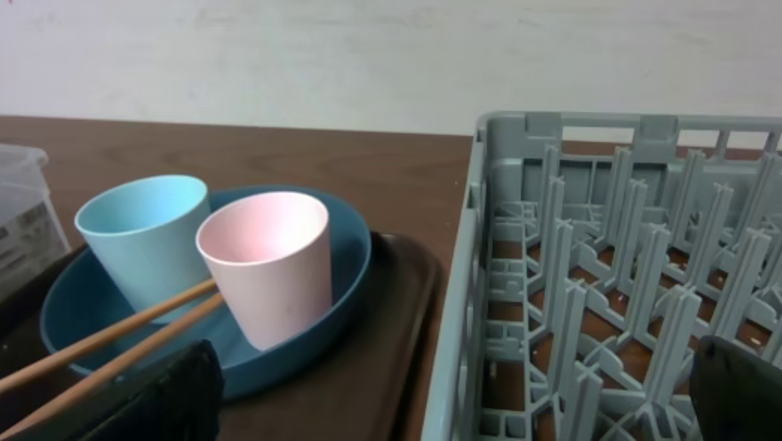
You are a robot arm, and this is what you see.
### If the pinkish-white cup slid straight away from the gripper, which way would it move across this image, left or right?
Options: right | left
left

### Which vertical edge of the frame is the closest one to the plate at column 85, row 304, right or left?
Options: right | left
left

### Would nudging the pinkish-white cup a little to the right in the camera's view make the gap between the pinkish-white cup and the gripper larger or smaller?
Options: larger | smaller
smaller

